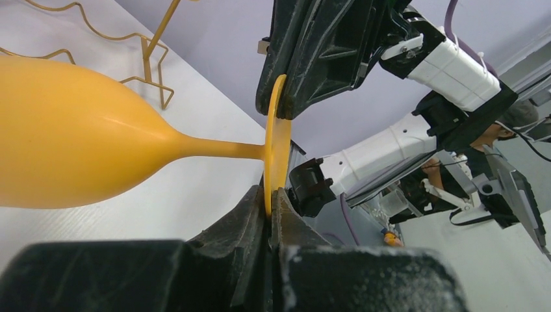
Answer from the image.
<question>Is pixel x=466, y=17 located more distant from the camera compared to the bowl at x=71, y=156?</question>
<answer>Yes</answer>
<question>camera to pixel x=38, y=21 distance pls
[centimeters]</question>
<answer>Estimated at 46.2 centimeters.</answer>
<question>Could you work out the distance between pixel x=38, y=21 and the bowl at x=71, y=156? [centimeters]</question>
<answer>They're about 51.6 centimeters apart.</answer>
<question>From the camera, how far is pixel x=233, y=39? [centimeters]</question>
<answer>Roughly 70.4 centimeters.</answer>
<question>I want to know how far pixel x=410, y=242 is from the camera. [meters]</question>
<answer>Maybe 2.700 meters.</answer>
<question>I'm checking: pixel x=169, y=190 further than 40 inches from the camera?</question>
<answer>No</answer>
